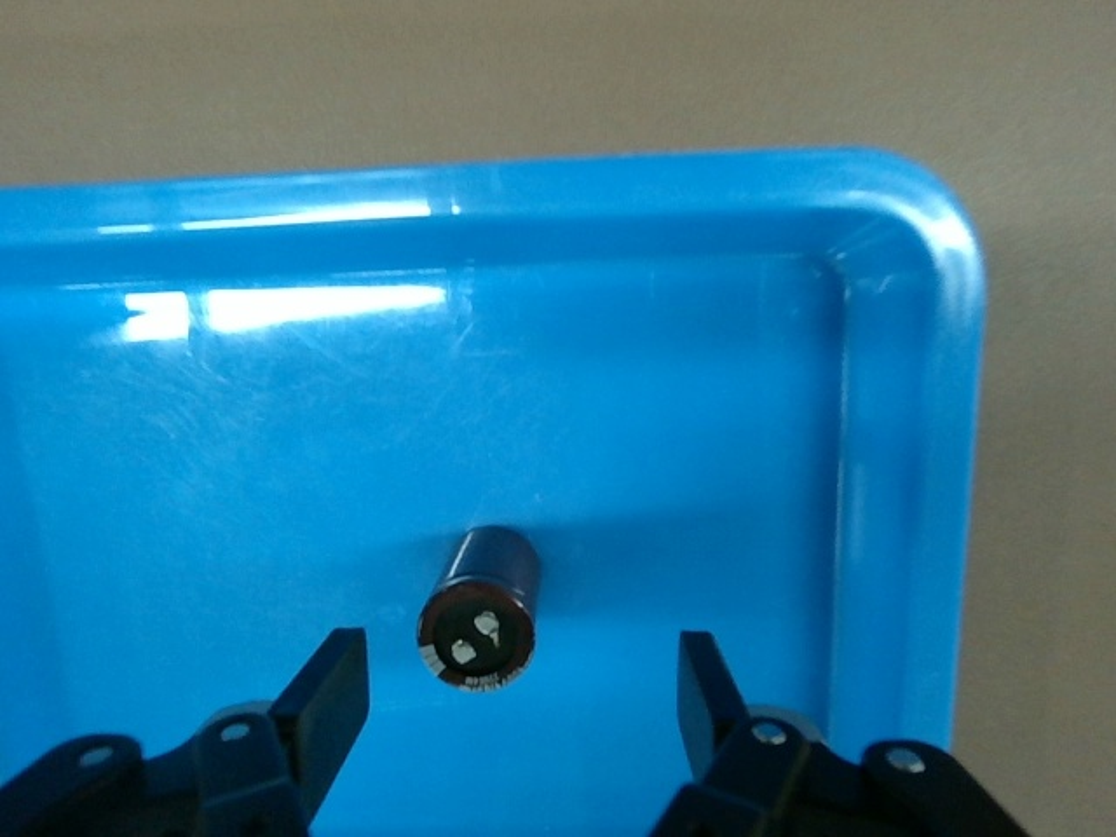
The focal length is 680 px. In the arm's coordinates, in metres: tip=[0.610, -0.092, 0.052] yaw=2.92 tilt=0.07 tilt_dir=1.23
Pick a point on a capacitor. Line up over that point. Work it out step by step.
Capacitor: pixel (480, 607)
Spot straight below the gripper: (521, 675)
Offset right in the picture: about -0.009 m
Offset up in the picture: about 0.018 m
Picture right, in the arm's axes = (cos(yaw), sin(yaw)) = (cos(2.92), sin(2.92)) = (-0.976, 0.220)
Picture up, in the arm's axes = (-sin(yaw), cos(yaw)) = (-0.220, -0.976)
Move = offset right * picture right + offset up * picture up = -0.009 * (-0.976, 0.220) + 0.018 * (-0.220, -0.976) = (0.005, -0.020) m
Goal = tip + move = (0.610, -0.092) + (0.005, -0.020) = (0.615, -0.112) m
Length of the move = sqrt(0.005^2 + (-0.020)^2) = 0.021 m
Already lined up (within 0.02 m)? 0.021 >= 0.02, so no
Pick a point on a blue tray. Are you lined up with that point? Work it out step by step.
Blue tray: pixel (698, 349)
Spot straight below the gripper: (521, 675)
Offset right in the picture: about 0.051 m
Offset up in the picture: about 0.078 m
Picture right, in the arm's axes = (cos(yaw), sin(yaw)) = (cos(2.92), sin(2.92)) = (-0.976, 0.220)
Picture up, in the arm's axes = (-sin(yaw), cos(yaw)) = (-0.220, -0.976)
Move = offset right * picture right + offset up * picture up = 0.051 * (-0.976, 0.220) + 0.078 * (-0.220, -0.976) = (-0.067, -0.065) m
Goal = tip + move = (0.610, -0.092) + (-0.067, -0.065) = (0.543, -0.157) m
Length of the move = sqrt((-0.067)^2 + (-0.065)^2) = 0.093 m
Lined up (within 0.02 m)? 0.093 >= 0.02, so no
